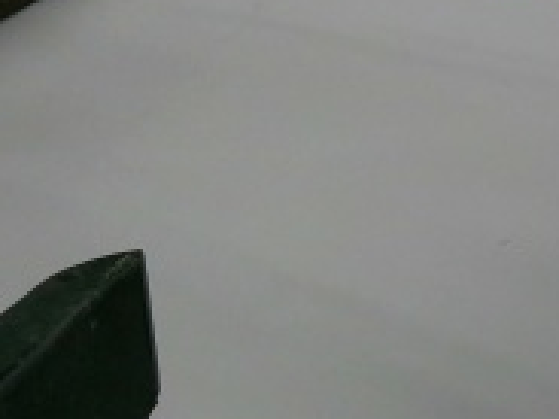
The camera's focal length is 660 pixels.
Could you figure out which of pixel 235,408 and the bare white sheet seen at 438,207 is farther away?
=> the bare white sheet seen at 438,207
I need to know which is nearer the camera, pixel 141,384 or pixel 411,253.
=> pixel 141,384
Tell me how far into the scene pixel 311,13 sits, measured from the camera.
=> 423 mm
